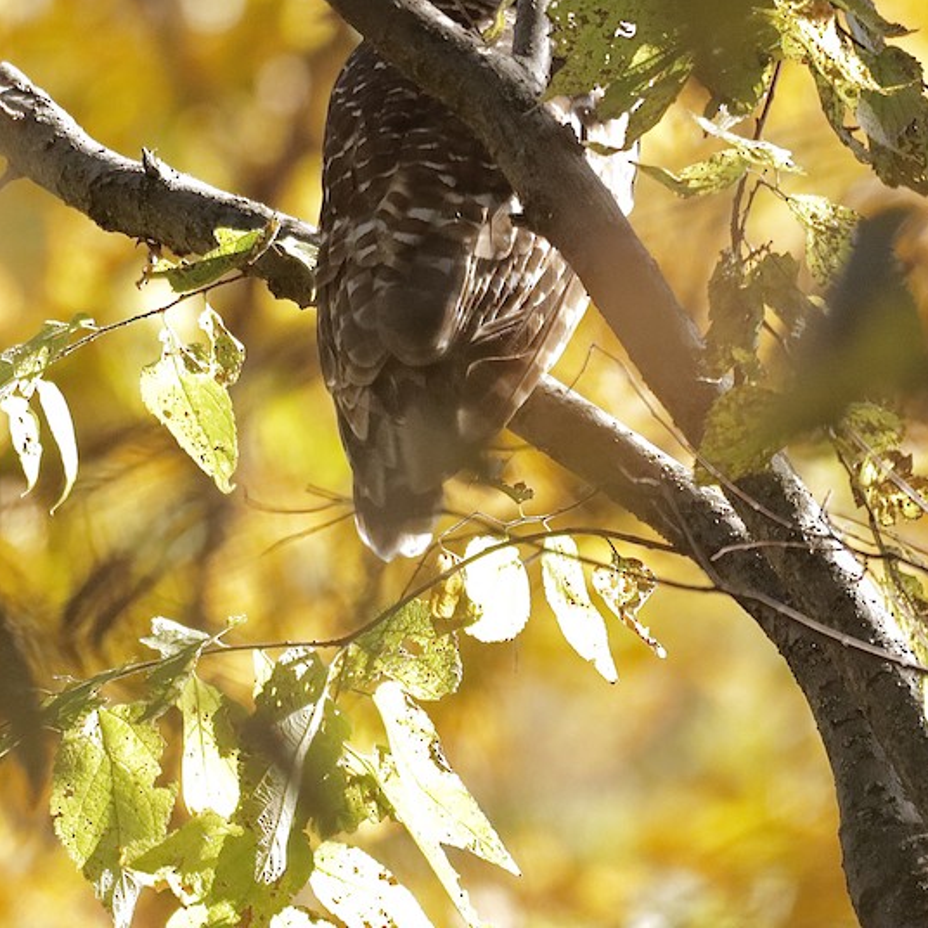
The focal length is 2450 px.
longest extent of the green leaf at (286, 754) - 0.14 m.
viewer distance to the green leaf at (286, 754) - 1.41 m.
